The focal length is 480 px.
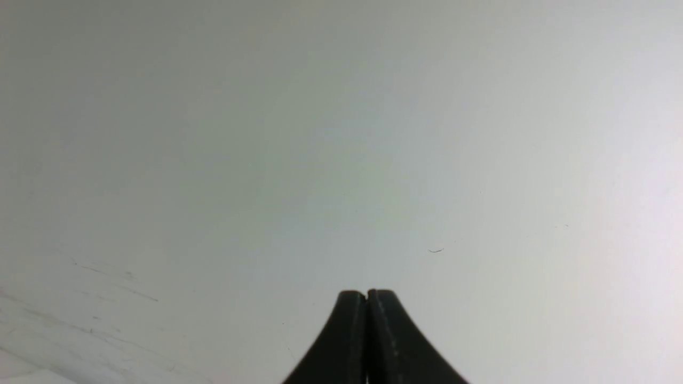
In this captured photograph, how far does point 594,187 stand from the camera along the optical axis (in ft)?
1.319

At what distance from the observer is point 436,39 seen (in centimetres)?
39.5

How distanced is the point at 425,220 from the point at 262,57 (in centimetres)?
19.8

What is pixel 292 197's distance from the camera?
1.408ft

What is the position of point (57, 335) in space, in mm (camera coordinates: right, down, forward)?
(-284, 130, 469)

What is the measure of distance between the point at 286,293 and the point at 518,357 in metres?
0.213

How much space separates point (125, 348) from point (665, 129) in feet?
1.678

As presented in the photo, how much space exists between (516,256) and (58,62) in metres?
0.435

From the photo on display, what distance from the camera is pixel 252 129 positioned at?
42.4cm

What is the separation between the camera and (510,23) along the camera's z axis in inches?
15.18

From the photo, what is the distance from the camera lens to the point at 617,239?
1.332ft

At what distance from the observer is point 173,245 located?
1.461ft

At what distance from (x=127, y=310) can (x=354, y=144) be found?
265 millimetres

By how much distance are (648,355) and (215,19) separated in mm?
468

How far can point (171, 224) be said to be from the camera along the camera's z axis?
44.3cm

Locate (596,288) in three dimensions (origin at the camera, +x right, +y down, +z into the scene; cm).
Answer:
(20.8, 7.4, 41.4)

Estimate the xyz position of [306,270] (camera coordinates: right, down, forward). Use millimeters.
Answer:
(-41, 63, 436)

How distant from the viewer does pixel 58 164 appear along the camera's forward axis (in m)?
0.442
